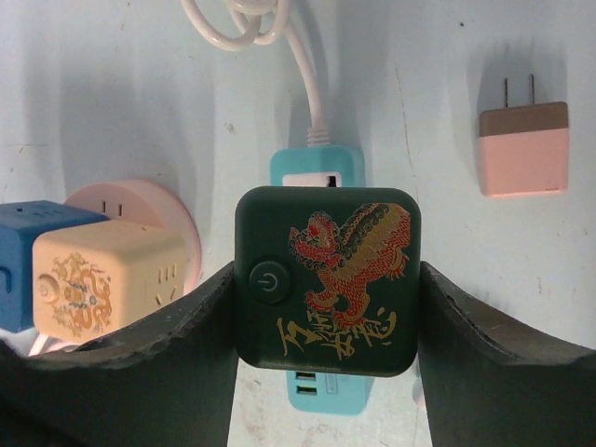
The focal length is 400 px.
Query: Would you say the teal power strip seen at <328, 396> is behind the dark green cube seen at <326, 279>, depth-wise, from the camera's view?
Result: yes
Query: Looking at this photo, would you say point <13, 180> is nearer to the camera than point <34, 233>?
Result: no
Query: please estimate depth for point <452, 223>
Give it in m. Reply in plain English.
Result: Point <452, 223> has a depth from the camera of 0.229 metres.
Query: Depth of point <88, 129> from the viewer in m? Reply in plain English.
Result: The camera is separated from point <88, 129> by 0.301 metres.
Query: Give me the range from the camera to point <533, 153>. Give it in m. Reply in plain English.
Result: The distance between the lens and point <533, 153> is 0.187 metres.
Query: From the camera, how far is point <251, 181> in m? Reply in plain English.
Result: Point <251, 181> lies at roughly 0.266 metres from the camera.
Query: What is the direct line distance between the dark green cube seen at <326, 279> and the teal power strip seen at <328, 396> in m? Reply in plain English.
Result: The estimated distance from the teal power strip seen at <328, 396> to the dark green cube seen at <326, 279> is 0.148 metres.
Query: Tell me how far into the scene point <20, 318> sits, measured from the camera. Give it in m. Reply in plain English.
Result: From where the picture was taken, point <20, 318> is about 0.225 metres away.
